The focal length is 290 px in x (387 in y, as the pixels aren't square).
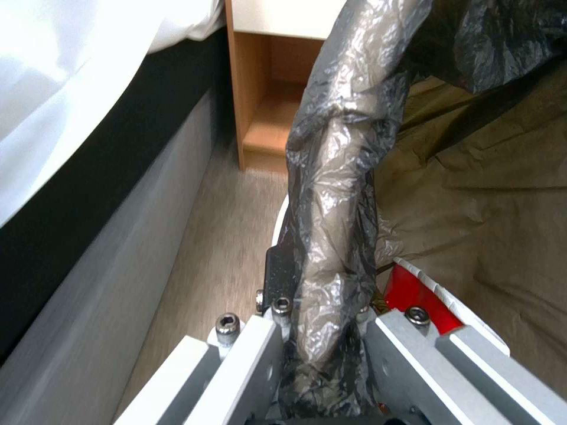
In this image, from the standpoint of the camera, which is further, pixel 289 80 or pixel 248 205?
pixel 289 80

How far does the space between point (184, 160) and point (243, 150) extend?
17.2 centimetres

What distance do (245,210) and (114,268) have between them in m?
0.294

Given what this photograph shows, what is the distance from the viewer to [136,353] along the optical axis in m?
0.459

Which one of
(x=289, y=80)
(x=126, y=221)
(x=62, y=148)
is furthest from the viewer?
(x=289, y=80)

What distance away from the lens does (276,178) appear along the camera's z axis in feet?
2.319

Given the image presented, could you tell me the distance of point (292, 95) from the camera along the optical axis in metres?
0.811

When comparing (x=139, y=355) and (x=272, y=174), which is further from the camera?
(x=272, y=174)

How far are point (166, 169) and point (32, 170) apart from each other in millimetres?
313

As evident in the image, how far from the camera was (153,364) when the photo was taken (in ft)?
1.468

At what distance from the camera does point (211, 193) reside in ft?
2.169

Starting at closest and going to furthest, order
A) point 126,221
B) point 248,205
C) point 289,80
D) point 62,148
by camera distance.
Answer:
point 62,148 < point 126,221 < point 248,205 < point 289,80

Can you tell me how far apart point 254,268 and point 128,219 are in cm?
22.7

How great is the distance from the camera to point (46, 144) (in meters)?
0.214

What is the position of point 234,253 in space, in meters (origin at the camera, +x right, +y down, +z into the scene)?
(-0.097, 0.056, 0.571)

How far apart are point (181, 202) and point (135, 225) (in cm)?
15.1

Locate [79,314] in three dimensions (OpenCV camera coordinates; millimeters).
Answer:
(-246, 90, 343)

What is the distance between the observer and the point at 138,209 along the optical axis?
43.9cm

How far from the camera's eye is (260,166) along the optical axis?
730mm

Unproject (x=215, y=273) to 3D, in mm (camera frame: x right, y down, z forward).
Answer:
(-127, 82, 543)

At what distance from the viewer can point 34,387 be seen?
0.290m

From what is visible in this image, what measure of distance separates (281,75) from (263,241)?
1.513 feet

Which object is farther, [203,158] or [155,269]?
[203,158]
